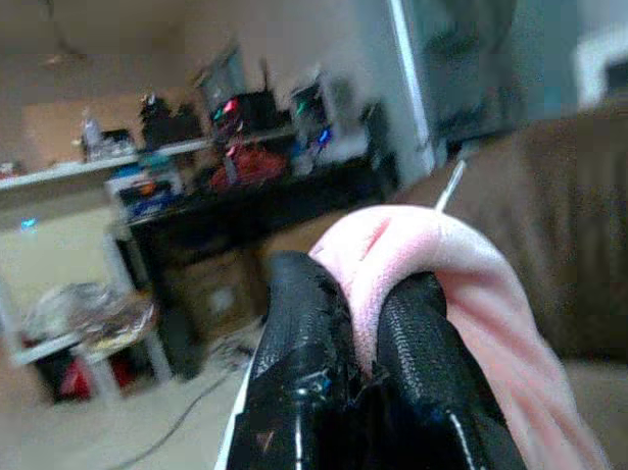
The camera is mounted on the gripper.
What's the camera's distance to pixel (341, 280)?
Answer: about 82 millimetres
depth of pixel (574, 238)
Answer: about 568 millimetres
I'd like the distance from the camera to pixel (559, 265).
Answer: about 577 millimetres
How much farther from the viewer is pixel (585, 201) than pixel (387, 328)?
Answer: about 498 millimetres
